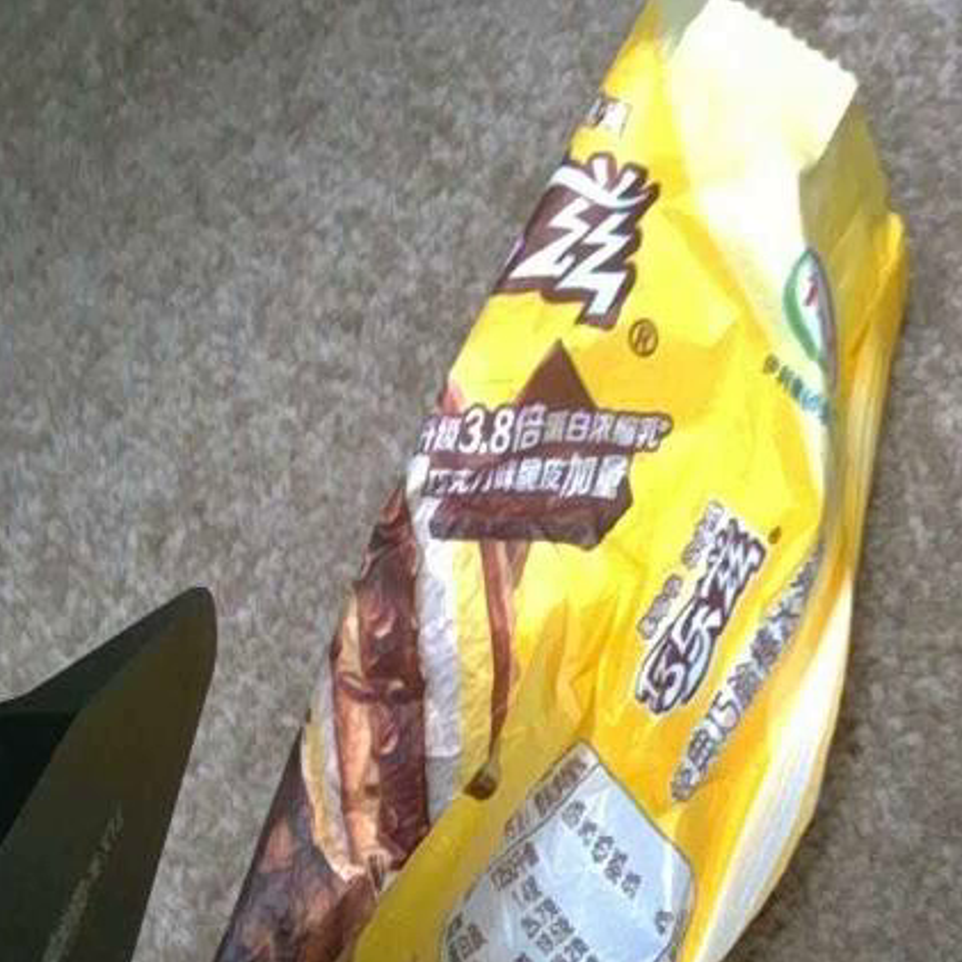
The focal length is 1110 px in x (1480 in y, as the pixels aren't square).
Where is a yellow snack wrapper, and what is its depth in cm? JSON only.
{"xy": [551, 778], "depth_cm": 15.9}
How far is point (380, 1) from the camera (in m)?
0.233
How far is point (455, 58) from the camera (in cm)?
22.5
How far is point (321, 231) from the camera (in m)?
0.219
